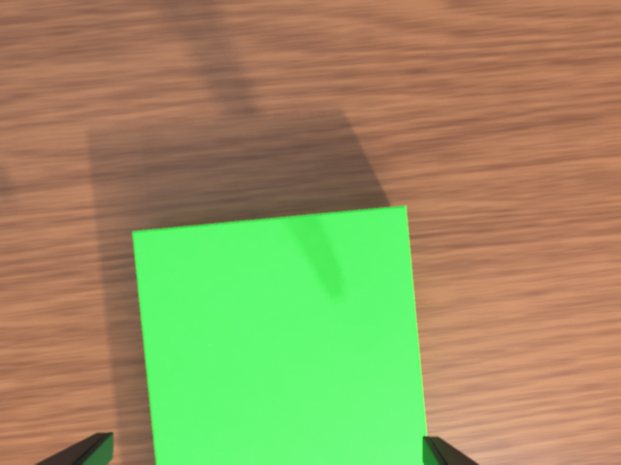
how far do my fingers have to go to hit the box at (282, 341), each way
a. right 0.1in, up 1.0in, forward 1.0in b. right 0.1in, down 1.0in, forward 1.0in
a
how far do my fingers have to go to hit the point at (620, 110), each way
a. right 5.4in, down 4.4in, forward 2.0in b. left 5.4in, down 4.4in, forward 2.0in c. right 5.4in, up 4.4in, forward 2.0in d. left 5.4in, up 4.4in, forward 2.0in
c
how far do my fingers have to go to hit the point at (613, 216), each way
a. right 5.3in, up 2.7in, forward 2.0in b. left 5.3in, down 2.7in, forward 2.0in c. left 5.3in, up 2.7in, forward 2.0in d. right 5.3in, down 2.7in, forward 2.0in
a
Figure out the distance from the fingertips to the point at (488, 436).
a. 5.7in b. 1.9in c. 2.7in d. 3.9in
d
